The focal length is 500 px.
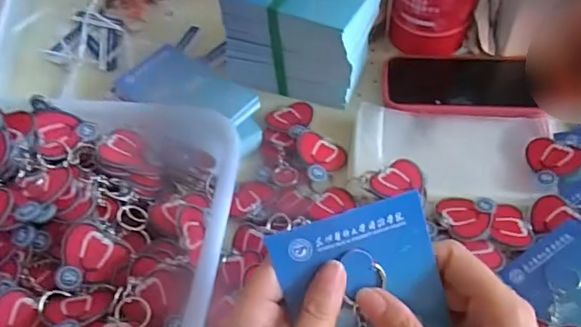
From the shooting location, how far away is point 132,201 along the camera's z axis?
0.43 metres

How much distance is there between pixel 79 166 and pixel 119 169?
0.106 feet

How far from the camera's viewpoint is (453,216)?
1.428ft

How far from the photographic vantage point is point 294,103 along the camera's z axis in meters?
0.55

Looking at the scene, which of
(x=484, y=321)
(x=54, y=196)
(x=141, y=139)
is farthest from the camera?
(x=141, y=139)

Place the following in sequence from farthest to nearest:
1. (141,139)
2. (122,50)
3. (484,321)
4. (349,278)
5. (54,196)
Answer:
1. (122,50)
2. (141,139)
3. (54,196)
4. (349,278)
5. (484,321)

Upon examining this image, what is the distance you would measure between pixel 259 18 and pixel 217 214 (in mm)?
218

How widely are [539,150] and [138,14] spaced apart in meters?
0.51

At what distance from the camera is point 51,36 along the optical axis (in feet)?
2.12

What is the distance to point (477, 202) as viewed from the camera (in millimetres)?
446

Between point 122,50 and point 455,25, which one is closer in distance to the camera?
point 455,25

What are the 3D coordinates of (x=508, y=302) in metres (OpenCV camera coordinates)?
(0.100, 0.064, 0.223)

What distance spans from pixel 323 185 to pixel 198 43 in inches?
9.88

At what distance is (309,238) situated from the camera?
24.9 cm

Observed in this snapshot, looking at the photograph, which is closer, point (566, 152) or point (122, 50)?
point (566, 152)

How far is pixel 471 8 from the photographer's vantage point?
0.55 metres

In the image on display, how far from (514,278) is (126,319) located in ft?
1.02

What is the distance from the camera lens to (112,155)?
1.424 feet

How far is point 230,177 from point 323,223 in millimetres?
168

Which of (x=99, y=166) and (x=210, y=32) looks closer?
(x=99, y=166)

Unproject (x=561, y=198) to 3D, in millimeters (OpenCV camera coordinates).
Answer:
(240, 32, 439)

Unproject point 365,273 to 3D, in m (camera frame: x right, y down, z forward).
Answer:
(0.038, 0.057, 0.251)

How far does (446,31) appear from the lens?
1.823 ft
